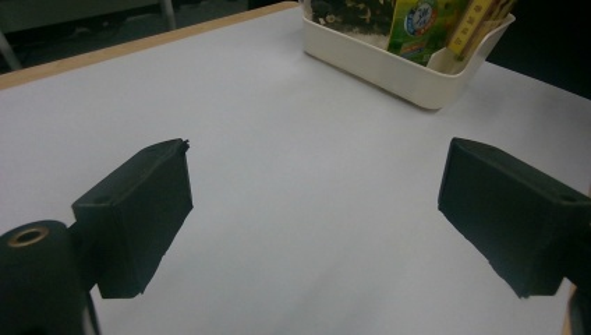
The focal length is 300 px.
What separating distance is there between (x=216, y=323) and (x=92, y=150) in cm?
19.2

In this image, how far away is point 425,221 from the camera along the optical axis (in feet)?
0.81

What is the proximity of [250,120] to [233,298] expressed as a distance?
184 mm

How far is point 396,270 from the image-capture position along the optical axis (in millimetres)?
213

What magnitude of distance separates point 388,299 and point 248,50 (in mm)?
369

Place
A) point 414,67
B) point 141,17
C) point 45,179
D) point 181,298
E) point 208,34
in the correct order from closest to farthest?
point 181,298 < point 45,179 < point 414,67 < point 208,34 < point 141,17

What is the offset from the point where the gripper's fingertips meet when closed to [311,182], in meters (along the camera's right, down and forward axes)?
(0.004, 0.010, 0.153)

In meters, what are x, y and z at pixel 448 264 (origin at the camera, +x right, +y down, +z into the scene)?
(0.112, 0.071, 0.221)

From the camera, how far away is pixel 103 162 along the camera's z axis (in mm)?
256

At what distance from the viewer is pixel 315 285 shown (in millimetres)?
200

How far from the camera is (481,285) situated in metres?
0.21

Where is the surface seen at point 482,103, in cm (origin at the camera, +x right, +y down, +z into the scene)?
(24.4, -8.3, 39.1)

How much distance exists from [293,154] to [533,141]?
0.28m

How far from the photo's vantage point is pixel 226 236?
0.22 metres

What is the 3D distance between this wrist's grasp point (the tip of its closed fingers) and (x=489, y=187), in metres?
0.05

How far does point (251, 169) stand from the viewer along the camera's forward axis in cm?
26.8

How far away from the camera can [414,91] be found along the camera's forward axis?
1.157 ft

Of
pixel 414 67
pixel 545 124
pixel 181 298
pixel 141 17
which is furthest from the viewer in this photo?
pixel 141 17

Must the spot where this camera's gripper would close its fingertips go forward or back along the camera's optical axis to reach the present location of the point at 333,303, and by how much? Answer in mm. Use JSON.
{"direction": "forward", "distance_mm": 80}

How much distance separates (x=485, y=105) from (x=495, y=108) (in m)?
0.01

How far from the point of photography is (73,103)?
308mm

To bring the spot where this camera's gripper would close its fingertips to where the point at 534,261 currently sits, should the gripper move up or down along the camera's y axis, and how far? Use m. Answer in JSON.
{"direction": "down", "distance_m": 0.019}

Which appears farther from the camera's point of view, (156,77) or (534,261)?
(156,77)

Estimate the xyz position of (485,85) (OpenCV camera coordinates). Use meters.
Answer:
(0.271, -0.117, 0.427)

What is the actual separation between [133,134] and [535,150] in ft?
1.39
